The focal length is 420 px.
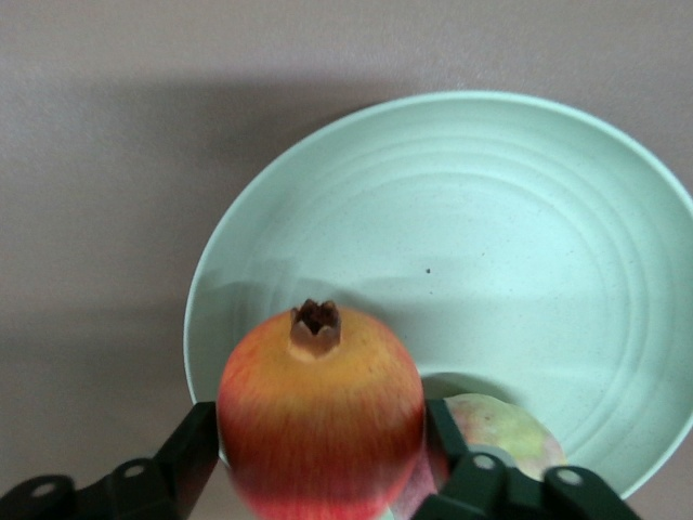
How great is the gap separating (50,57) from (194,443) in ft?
0.519

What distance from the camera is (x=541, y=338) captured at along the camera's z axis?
0.194m

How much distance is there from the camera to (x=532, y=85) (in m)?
0.164

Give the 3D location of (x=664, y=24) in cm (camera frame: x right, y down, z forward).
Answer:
(11.8, -8.9, 15.6)

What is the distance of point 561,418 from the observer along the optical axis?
206 mm

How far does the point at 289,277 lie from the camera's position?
0.613 feet

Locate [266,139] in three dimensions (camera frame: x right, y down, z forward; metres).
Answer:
(-0.034, -0.051, 0.173)

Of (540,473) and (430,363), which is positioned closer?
(540,473)

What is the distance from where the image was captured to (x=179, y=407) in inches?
8.59

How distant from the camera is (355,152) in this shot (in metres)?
0.164

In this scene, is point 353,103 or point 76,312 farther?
point 76,312

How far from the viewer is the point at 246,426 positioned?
118 mm

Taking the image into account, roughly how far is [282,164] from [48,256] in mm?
123

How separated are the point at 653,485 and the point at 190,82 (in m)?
0.308

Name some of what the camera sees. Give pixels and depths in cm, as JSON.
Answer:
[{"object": "apple", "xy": [321, 417], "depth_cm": 11.4}, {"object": "green plate", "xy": [520, 271], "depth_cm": 18.4}]

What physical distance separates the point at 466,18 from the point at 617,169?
0.082 meters

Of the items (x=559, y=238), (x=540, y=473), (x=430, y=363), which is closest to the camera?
(x=540, y=473)

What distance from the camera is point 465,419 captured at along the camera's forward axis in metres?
0.170
